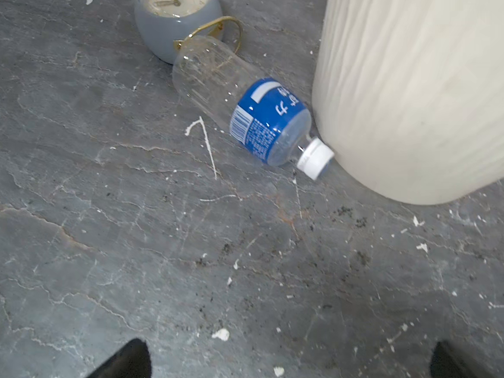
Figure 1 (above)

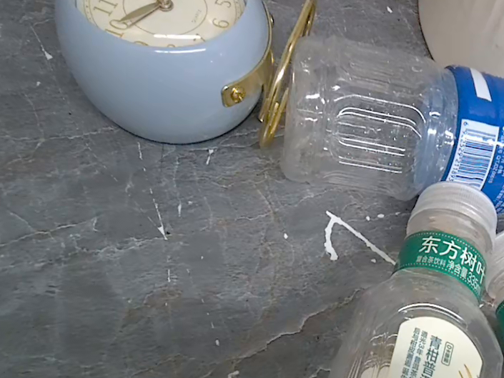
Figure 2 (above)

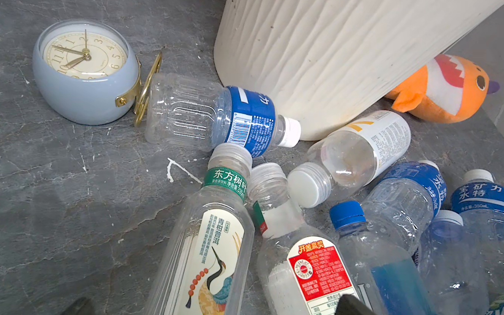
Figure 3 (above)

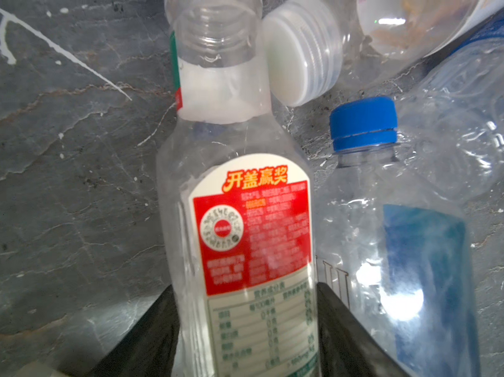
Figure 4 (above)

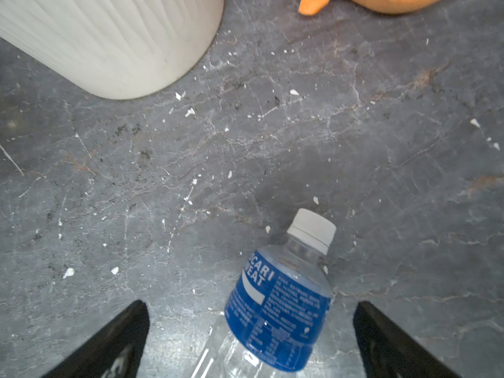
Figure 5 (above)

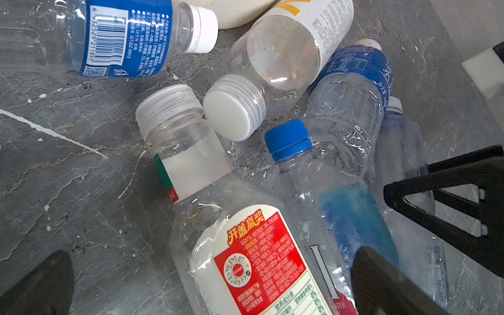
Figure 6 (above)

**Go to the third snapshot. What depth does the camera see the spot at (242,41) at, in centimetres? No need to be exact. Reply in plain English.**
The depth is 28 centimeters.

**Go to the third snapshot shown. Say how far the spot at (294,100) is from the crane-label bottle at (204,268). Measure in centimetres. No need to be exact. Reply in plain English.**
Best guess: 20 centimeters.

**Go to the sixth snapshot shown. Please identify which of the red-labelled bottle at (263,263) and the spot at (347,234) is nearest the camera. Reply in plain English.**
The red-labelled bottle at (263,263) is the nearer one.

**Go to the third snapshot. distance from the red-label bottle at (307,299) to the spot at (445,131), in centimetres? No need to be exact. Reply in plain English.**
Straight line: 51 centimeters.

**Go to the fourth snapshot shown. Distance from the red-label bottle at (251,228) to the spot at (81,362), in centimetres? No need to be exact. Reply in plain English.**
Best guess: 13 centimeters.

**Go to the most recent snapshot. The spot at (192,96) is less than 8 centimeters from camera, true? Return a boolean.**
False

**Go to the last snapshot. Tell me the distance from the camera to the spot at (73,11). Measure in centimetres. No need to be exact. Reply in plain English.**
Somewhere near 12 centimeters.

